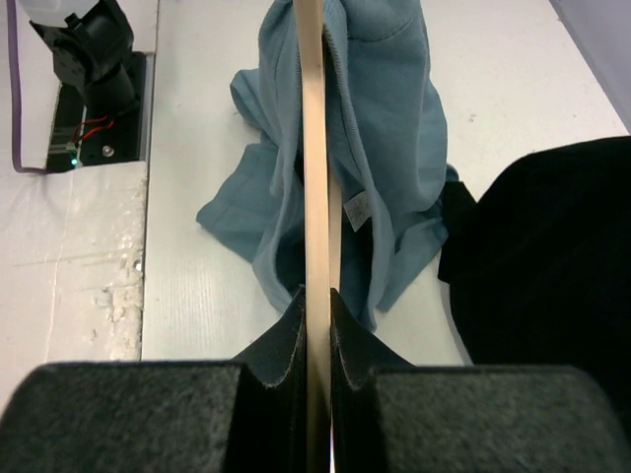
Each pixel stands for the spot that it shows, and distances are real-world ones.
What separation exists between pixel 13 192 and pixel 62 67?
16.3 cm

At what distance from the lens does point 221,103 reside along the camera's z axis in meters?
0.554

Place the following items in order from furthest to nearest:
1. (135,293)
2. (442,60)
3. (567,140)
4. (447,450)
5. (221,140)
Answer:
(442,60), (567,140), (221,140), (135,293), (447,450)

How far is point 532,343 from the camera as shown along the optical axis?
0.363 m

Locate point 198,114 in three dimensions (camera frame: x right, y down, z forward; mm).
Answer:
(-175, -180, 543)

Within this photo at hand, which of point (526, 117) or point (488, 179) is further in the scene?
point (526, 117)

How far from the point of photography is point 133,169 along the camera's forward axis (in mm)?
489

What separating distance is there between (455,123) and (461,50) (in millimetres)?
164

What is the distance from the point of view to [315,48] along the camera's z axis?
11.4 cm

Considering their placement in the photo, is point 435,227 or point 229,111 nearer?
point 435,227

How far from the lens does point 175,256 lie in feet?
1.477

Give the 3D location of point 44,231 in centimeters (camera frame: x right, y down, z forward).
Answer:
(-32.5, -1.4, 44.7)

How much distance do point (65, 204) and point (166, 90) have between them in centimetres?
21.6

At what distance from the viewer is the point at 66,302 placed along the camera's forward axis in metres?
0.414

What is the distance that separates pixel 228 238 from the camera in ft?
1.500

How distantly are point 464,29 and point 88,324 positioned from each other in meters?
0.720

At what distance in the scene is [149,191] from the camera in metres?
0.484

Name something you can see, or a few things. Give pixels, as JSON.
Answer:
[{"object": "t-shirt", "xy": [389, 118]}, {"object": "hanger", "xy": [312, 148]}]
